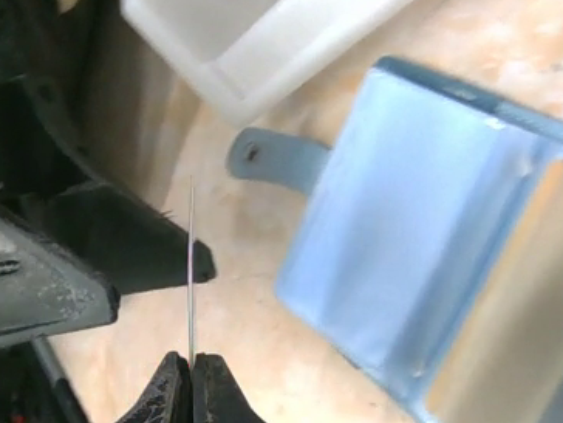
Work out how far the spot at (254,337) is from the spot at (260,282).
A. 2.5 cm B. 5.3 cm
A
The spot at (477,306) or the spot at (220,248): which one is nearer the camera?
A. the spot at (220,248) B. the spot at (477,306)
B
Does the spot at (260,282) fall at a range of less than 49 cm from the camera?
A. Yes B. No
A
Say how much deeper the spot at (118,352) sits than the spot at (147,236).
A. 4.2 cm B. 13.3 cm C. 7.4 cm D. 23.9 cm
B
